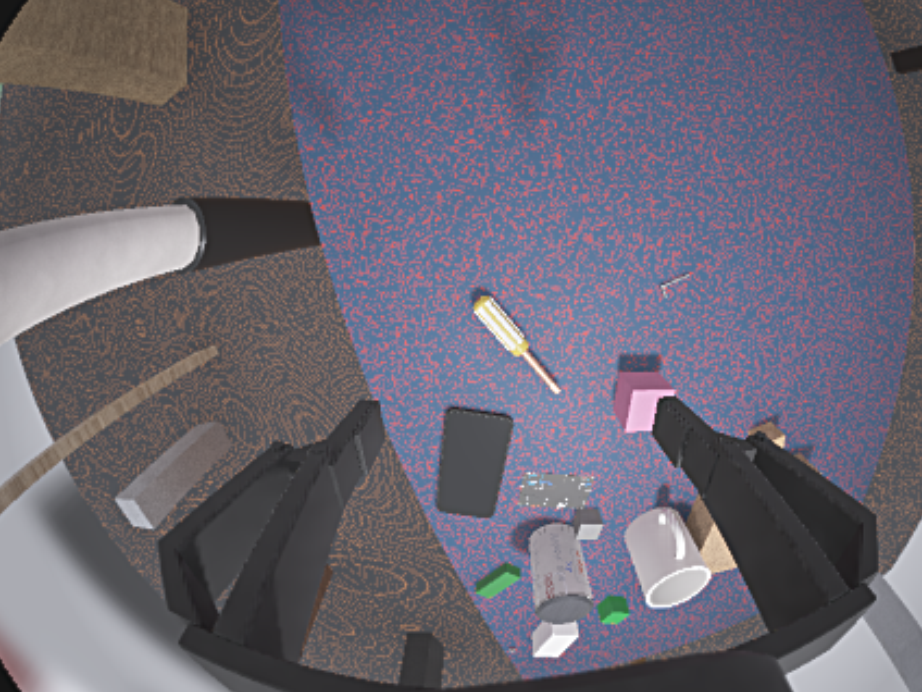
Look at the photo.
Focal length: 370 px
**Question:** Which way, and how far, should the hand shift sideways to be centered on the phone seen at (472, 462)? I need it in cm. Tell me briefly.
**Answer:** Estimate: 3.6cm left.

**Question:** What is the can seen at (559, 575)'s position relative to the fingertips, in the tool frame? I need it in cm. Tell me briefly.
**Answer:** 5.8cm right, 27.8cm down and 13.3cm forward, relative to the hand.

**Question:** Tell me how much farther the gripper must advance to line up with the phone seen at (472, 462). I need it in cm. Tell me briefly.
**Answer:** Around 21.3cm forward.

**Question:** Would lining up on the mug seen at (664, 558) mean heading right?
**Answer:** yes

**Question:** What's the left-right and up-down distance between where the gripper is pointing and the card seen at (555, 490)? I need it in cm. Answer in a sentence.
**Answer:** Translate 6.1cm right and 22.2cm down.

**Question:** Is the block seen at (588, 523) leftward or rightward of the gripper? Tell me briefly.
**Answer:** Right, that's it.

